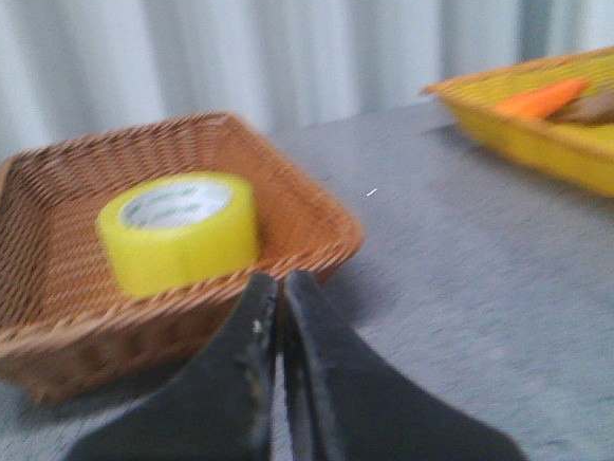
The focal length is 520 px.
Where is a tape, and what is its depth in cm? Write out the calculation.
Location: (178, 231)
Edges: (105, 252), (253, 208)
Size in pixels = √((253 − 105)² + (252 − 208)²) = 154 px
Physical size ≈ 10.3 cm
Distance = focal length × physical size ÷ size in pixels = 520 × 10.3 ÷ 154 = 34.8 cm
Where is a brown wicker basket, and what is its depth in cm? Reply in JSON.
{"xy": [33, 310], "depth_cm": 35.6}
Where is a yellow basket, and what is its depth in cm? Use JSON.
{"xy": [575, 153], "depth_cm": 41.5}
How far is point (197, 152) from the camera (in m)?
0.562
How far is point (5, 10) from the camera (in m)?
0.585
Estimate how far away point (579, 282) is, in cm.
34.6
